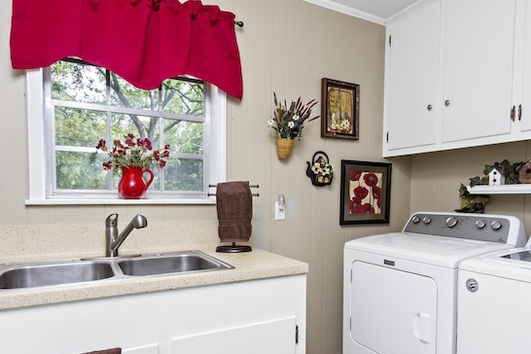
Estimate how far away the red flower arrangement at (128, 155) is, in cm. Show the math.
Edge pixels: (97, 152), (170, 146)
Actual span: about 37.9 cm
Span in pixels = sqrt((170 - 97)^2 + (152 - 146)^2) = 73 px
Focal length: about 350 px
Depth = focal length * actual span / span in pixels = 350 * 37.9 / 73 = 181.7 cm
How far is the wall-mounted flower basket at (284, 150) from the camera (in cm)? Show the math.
Edge pixels: (284, 138), (284, 160)
Actual span: about 14.0 cm
Span in pixels = 160 - 138 = 22 px
Depth = focal length * actual span / span in pixels = 350 * 14.0 / 22 = 222.7 cm
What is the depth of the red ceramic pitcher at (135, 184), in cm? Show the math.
Edge pixels: (118, 182), (152, 182)
Actual span: about 17.4 cm
Span in pixels = 152 - 118 = 34 px
Depth = focal length * actual span / span in pixels = 350 * 17.4 / 34 = 179.1 cm
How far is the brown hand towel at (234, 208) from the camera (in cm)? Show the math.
Edge pixels: (233, 181), (236, 242)
Actual span: about 31.4 cm
Span in pixels = sqrt((236 - 233)^2 + (242 - 181)^2) = 61 px
Depth = focal length * actual span / span in pixels = 350 * 31.4 / 61 = 180.2 cm
